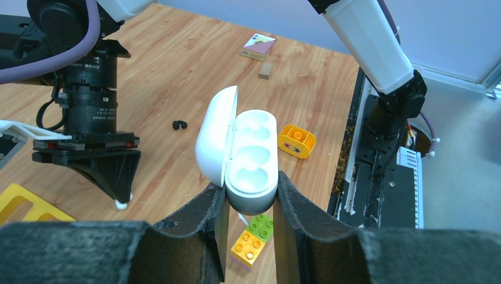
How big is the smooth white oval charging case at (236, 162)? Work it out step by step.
Actual size ≈ 6.3 cm
Opposite edges: (234, 86), (238, 211)
Size in the image = √((238 - 234)² + (211 - 86)²) = 125 px
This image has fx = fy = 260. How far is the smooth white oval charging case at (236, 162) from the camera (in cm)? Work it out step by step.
Depth = focal length · actual size / size in the image = 260 · 6.3 / 125 = 13.1 cm
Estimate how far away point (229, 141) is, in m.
0.12
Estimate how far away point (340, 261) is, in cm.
4.5
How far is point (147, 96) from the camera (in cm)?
52.7
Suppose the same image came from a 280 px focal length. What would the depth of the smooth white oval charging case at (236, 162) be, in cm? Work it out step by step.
Depth = focal length · actual size / size in the image = 280 · 6.3 / 125 = 14.1 cm
